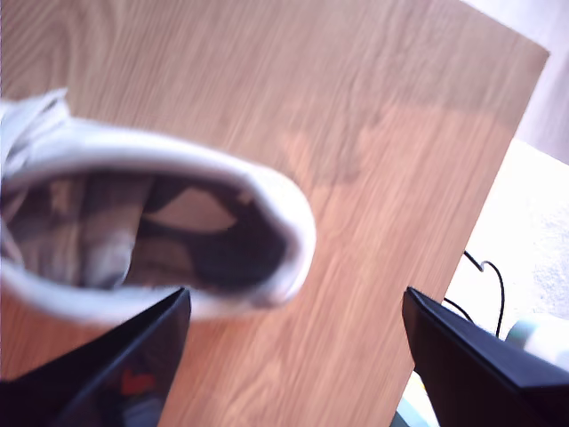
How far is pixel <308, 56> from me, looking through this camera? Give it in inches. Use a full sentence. Seen from the camera, pixel <308, 56> lies at a depth of 10.2 inches.
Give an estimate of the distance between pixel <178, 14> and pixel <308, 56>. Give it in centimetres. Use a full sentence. The real-world distance between pixel <178, 14> and pixel <308, 56> is approximately 8.3 centimetres.
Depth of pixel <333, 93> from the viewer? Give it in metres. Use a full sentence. Pixel <333, 93> is at a depth of 0.261 metres.
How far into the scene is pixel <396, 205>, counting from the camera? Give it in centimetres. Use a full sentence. The depth of pixel <396, 205> is 26.9 centimetres.
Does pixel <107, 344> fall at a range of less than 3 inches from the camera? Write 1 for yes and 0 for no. 0
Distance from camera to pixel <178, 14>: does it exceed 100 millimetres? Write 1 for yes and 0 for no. 1
